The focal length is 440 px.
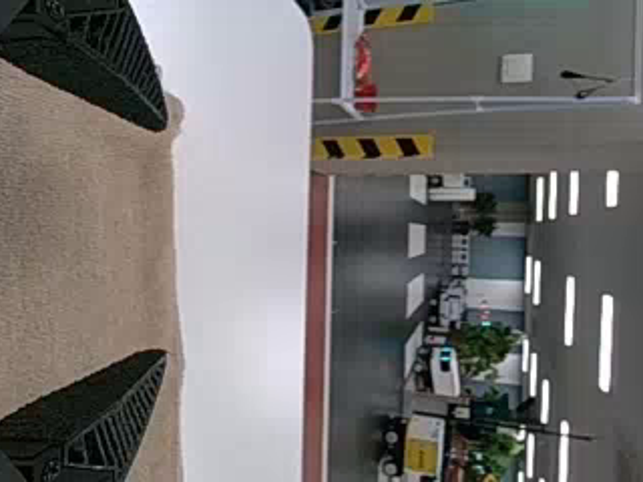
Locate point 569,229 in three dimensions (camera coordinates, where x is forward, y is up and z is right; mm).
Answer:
(7525, 197, 4413)

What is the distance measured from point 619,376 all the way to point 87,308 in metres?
6.16

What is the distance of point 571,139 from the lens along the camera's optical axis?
1.79m

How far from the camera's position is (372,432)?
469.0 centimetres

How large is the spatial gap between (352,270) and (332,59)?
2051mm

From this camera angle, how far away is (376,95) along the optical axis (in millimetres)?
2081

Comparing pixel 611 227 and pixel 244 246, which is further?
pixel 611 227

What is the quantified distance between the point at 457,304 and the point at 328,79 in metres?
7.95

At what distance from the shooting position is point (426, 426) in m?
5.13

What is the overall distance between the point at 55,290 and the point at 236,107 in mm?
236

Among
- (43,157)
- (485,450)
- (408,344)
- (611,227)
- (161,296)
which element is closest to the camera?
(43,157)

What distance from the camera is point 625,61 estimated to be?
1716mm

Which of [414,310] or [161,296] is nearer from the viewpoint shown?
[161,296]

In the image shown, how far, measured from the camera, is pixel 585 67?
1768mm

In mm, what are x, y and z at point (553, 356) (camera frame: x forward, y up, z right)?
(7640, -2085, 4182)

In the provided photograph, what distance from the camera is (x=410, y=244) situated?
6.76 metres

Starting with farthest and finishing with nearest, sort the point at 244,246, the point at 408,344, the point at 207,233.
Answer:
the point at 408,344, the point at 244,246, the point at 207,233

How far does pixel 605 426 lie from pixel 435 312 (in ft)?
13.67

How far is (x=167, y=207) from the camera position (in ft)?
1.02

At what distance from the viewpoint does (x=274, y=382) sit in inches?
19.83

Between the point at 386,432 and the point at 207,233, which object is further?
the point at 386,432

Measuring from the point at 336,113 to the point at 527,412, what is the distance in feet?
18.55

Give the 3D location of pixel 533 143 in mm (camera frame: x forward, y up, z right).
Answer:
(1855, 426, 926)
